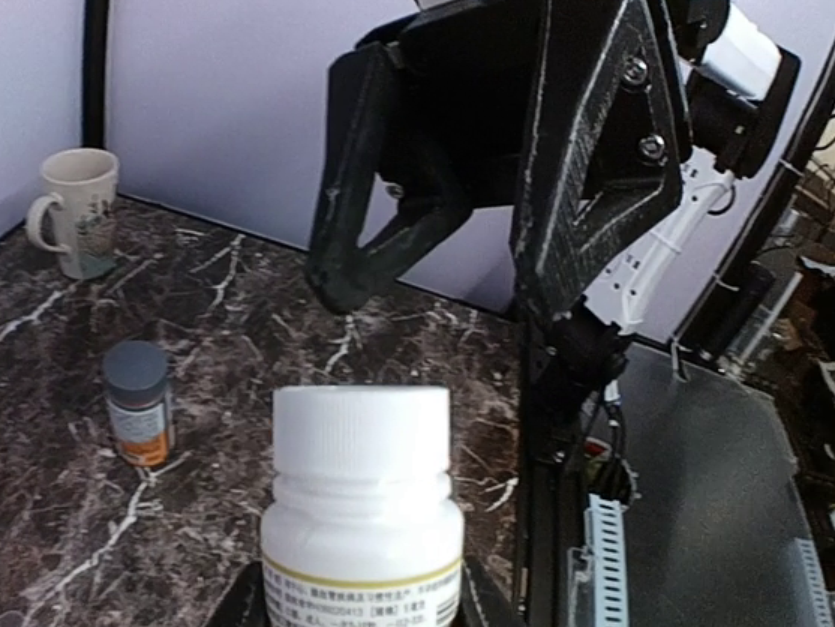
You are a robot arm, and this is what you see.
Q: If someone said the cream mug is to the right of the white cap at 345,434 in this photo, would they be right?
A: no
Q: If the picture were rotated 90 degrees to the left, would the white cap at 345,434 sit above or below the cream mug?
A: above
Q: Could a hand that only just wraps around the cream mug manage to wrap around the white cap at 345,434?
A: yes
Q: Pulled directly away from the camera, would the cream mug lead the way ahead of the white cap at 345,434?
A: yes
Q: If the photo is trimmed a little at a time from the top, which of the white cap at 345,434 or the cream mug gets cut off first?
A: the cream mug
Q: First claim: the cream mug is nearer the camera than the white cap at 345,434. Second claim: the white cap at 345,434 is nearer the camera than the cream mug. Which is false, the second claim or the first claim?
A: the first claim
